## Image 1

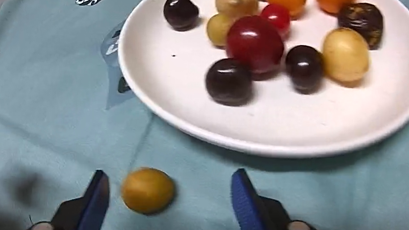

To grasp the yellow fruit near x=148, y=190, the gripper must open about 3.0 cm.
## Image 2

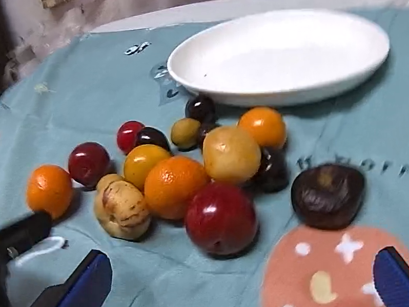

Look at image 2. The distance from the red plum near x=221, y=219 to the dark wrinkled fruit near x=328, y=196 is 6.3 cm.
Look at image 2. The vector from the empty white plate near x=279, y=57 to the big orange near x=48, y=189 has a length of 29.6 cm.
